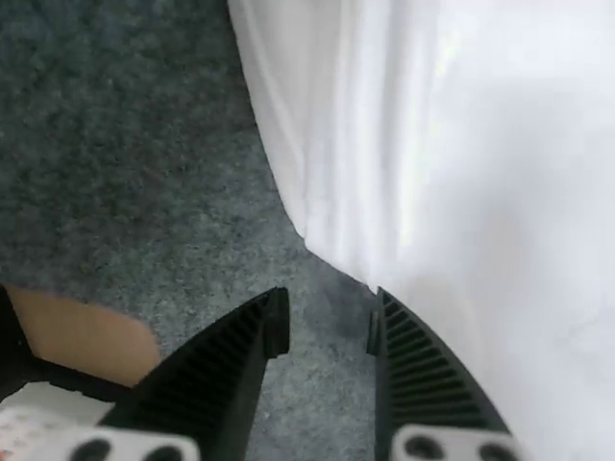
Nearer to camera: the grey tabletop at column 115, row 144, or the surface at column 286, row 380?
The grey tabletop at column 115, row 144.

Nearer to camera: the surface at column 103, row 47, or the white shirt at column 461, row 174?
The surface at column 103, row 47.

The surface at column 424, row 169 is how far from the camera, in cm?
About 16.0 cm.

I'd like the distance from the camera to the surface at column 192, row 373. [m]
About 0.093 m.

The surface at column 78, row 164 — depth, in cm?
About 15.1 cm.

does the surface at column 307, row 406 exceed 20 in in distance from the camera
Nope.

